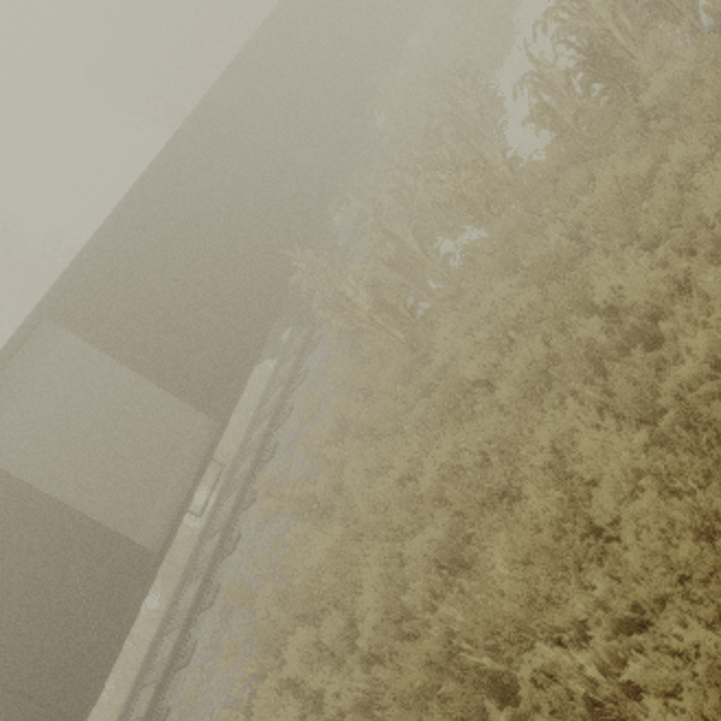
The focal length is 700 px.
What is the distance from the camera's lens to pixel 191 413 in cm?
1594

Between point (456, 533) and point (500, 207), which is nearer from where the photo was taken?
point (456, 533)

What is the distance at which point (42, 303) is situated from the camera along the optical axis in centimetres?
1122

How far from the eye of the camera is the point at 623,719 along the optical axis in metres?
4.33

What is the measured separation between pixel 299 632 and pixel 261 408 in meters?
8.49

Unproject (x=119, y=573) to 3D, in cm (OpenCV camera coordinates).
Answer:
(-356, 313, 968)

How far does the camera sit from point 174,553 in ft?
48.3

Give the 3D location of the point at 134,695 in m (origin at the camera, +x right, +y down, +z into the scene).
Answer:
(-3.88, 5.75, 11.03)

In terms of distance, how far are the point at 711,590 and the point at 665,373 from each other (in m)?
2.06

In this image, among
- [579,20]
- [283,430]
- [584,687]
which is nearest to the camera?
[584,687]

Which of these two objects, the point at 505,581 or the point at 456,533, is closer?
the point at 505,581

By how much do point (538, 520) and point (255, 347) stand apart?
29.8 ft

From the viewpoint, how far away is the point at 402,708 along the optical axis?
18.7 feet

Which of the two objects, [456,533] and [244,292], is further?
[244,292]

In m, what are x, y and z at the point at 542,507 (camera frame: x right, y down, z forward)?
(1.35, 1.13, 5.32)

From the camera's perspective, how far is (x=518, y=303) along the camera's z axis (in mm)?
8408

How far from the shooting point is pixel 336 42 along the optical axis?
70.4ft

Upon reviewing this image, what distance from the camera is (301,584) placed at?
28.2ft

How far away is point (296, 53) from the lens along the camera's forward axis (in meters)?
19.9

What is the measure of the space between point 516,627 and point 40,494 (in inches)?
290

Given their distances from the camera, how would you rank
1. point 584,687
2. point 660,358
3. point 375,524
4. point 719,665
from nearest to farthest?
1. point 719,665
2. point 584,687
3. point 660,358
4. point 375,524

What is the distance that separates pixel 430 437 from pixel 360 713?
3335 mm

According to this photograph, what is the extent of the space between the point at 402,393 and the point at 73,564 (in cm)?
525
